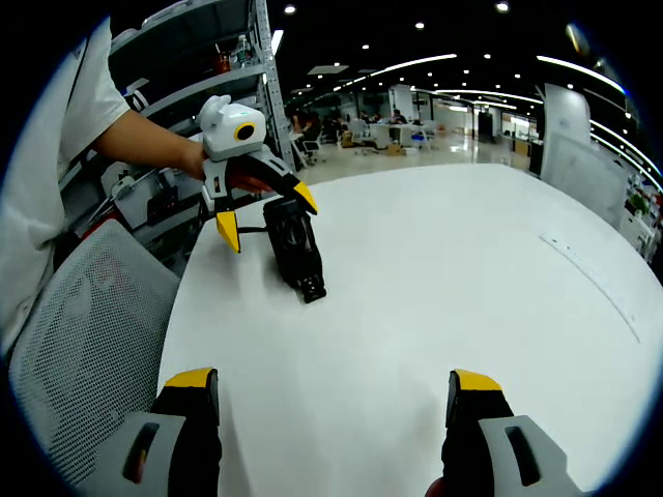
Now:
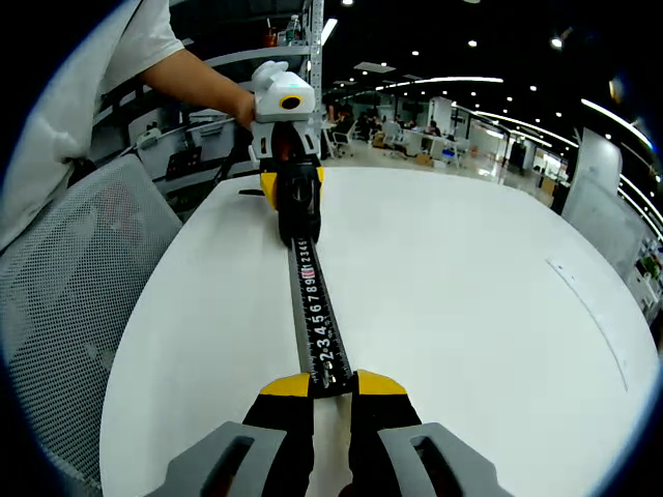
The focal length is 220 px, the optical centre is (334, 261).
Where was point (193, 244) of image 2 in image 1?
[196, 300]
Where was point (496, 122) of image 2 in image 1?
[458, 97]
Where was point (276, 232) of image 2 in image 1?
[277, 274]
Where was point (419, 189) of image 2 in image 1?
[402, 190]
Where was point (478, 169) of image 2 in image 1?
[449, 147]
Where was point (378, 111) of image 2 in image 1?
[341, 111]
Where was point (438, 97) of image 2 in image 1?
[396, 85]
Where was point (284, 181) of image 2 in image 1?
[274, 225]
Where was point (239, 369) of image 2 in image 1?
[282, 420]
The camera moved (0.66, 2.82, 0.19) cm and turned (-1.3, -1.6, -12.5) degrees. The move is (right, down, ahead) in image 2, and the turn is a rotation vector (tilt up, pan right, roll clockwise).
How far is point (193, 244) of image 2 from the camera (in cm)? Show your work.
Same point in image 1: (196, 300)
Lens distortion: too large to triangulate
Estimated depth ≈ 25.0 cm
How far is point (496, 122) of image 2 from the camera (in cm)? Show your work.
Same point in image 1: (458, 97)
Lens distortion: too large to triangulate
Estimated depth ≈ 361.3 cm
